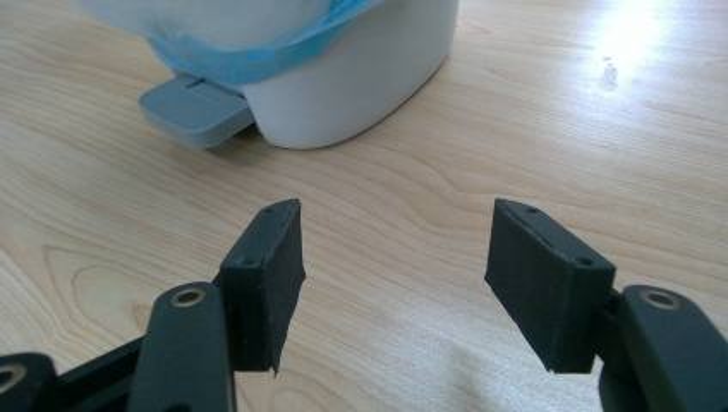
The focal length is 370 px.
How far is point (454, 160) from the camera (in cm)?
19.9
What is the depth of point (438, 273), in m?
0.157
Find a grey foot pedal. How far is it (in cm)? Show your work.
Pixel: (191, 107)
Opposite edges: (164, 129), (229, 89)
Apparent size = √((229 - 164)² + (129 - 89)²) = 76 px
Real size ≈ 4.1 cm
Depth = focal length · real size / apparent size = 370 · 4.1 / 76 = 20.0 cm
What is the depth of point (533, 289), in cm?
8.2
